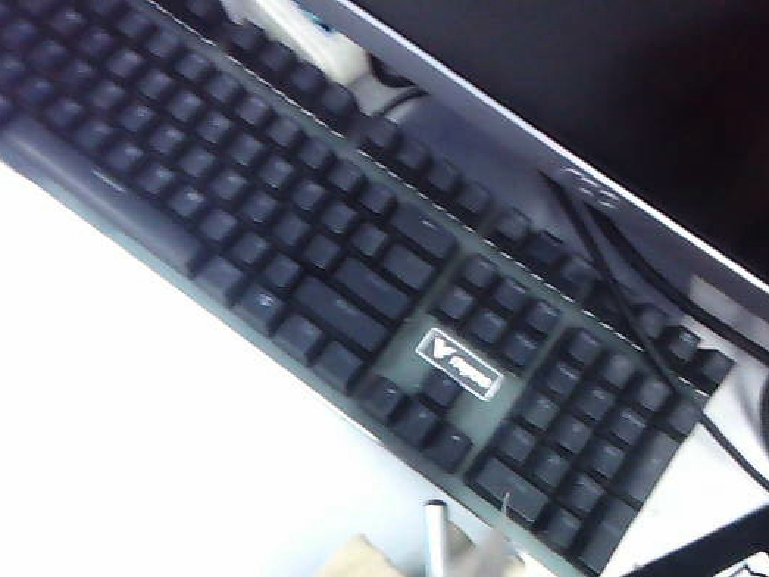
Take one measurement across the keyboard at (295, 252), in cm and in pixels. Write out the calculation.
Real size ≈ 13.2 cm
Endpoints: (238, 331), (391, 122)
Size in pixels = sqrt((391 - 238)^2 + (331 - 122)^2) = 259 px
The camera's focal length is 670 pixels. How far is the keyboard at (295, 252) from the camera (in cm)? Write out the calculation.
Distance = focal length * real size / size in pixels = 670 * 13.2 / 259 = 34.1 cm
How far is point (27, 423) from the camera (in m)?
0.327
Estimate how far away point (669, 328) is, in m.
0.329
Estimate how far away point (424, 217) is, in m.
0.335
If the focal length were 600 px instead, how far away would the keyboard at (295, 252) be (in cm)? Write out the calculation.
Distance = focal length * real size / size in pixels = 600 * 13.2 / 259 = 30.6 cm
